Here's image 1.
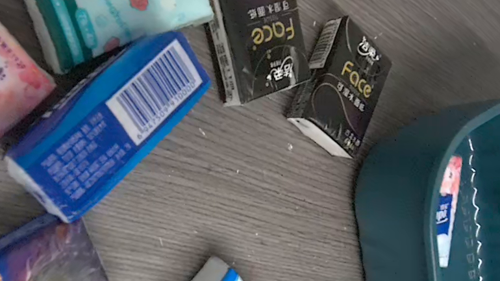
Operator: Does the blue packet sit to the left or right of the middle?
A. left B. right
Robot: A
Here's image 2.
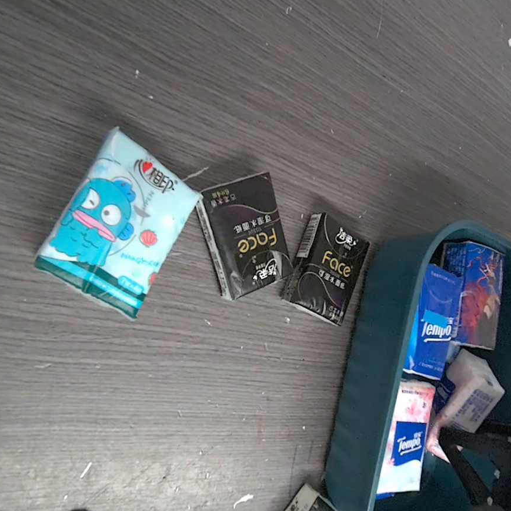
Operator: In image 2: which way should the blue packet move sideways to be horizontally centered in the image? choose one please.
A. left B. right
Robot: B
